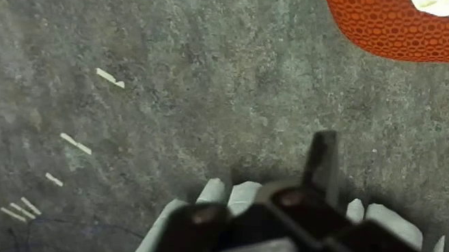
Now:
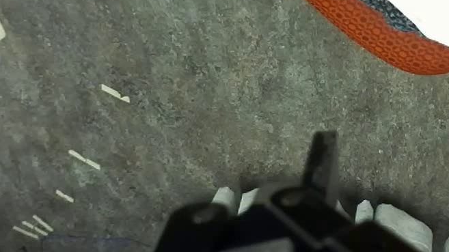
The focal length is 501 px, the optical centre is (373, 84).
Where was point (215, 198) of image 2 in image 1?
[205, 189]
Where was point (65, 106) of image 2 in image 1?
[59, 88]
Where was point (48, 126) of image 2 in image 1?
[40, 107]
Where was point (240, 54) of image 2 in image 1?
[238, 44]
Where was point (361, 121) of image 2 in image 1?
[357, 119]
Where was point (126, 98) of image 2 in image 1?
[121, 83]
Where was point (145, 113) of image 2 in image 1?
[139, 100]
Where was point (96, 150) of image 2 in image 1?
[88, 134]
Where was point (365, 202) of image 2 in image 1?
[357, 201]
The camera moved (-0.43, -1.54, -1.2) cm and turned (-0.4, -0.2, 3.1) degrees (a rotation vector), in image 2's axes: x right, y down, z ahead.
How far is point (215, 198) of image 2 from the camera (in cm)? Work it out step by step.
In image 1: (205, 189)
Lens distortion: small
Without the rotation = (205, 189) rotated by (0.4, 0.2, -3.1) degrees = (213, 194)
Shift in y = 194 − 198 = -4 px, too small to triangulate
Depth ≈ 180.4 cm
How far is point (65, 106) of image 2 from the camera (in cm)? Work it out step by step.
In image 1: (59, 88)
Lens distortion: small
Without the rotation = (59, 88) rotated by (0.4, 0.2, -3.1) degrees = (62, 101)
Shift in y = 101 − 106 = -5 px, too small to triangulate
Depth ≈ 173.7 cm
